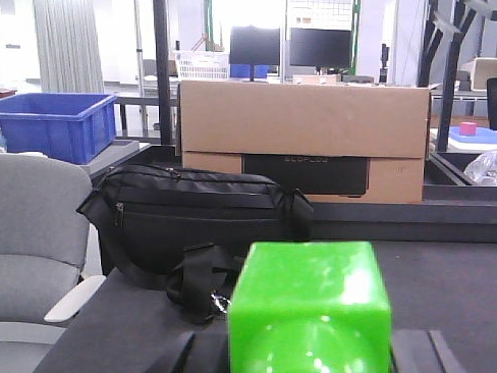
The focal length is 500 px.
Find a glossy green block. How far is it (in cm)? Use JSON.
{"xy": [308, 295], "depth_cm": 9.0}
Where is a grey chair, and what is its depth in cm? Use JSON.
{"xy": [28, 233], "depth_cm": 116.2}
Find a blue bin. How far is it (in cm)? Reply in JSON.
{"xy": [49, 124], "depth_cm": 139.8}
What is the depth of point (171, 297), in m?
0.69
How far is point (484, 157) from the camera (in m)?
1.70
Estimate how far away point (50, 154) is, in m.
1.43
